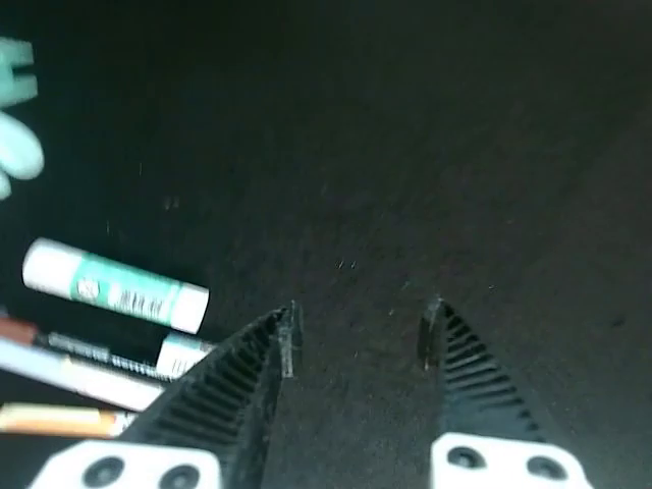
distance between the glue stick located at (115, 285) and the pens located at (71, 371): 5 cm
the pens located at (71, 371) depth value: 23 cm
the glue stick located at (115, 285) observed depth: 23 cm
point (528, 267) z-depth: 26 cm
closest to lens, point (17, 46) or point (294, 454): Point (17, 46)
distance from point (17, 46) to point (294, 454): 25 cm
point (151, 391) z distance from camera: 23 cm
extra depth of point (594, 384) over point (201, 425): 19 cm
